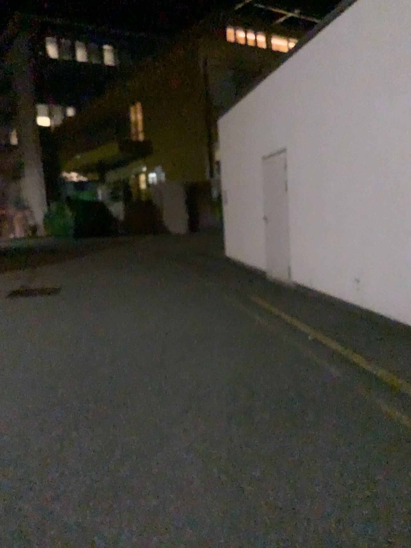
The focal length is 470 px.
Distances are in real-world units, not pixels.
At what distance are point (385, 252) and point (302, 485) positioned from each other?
10.1 feet

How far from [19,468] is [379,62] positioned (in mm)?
4666

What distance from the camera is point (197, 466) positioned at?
2502mm

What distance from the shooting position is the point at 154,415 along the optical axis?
3107 mm

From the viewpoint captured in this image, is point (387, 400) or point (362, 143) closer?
point (387, 400)

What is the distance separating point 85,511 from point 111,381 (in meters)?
1.59

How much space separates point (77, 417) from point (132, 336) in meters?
1.86

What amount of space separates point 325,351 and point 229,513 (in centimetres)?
239

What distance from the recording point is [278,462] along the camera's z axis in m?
2.53

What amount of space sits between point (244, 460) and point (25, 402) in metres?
1.75

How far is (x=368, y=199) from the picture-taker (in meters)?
4.91

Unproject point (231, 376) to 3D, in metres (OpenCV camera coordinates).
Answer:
(0.21, 0.87, 3.74)

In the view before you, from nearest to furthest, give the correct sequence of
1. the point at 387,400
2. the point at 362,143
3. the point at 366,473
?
the point at 366,473 → the point at 387,400 → the point at 362,143

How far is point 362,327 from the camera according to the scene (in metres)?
4.91

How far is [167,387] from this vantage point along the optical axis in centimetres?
356

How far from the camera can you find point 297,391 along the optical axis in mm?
3418

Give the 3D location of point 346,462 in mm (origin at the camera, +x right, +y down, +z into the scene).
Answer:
(766, 1047, 2510)

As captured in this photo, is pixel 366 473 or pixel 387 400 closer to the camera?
pixel 366 473

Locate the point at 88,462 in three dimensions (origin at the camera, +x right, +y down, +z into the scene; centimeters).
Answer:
(-65, 107, 258)

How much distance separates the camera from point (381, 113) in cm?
459

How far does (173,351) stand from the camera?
14.6 feet

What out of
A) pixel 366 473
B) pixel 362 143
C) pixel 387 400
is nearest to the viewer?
pixel 366 473
